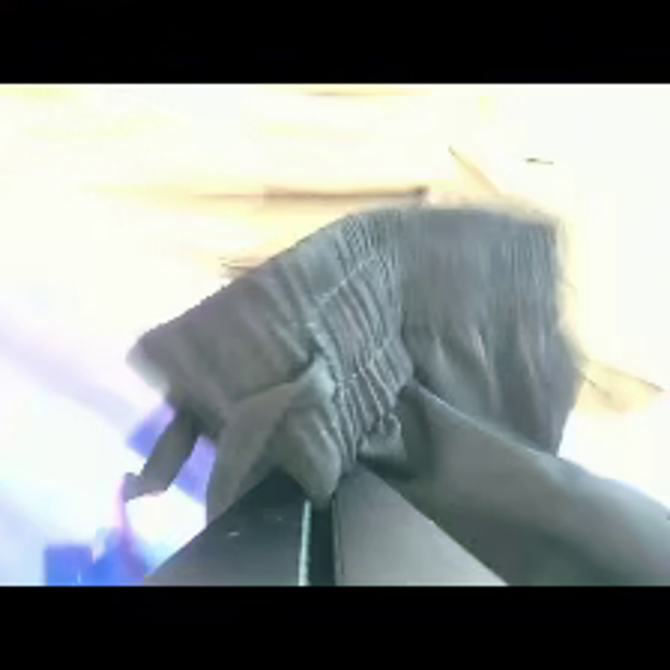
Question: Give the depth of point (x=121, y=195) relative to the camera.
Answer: Around 375 mm.

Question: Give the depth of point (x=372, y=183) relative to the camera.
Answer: Around 375 mm.

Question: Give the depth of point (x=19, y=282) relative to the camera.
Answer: Around 368 mm.

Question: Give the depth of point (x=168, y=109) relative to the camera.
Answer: Around 346 mm.

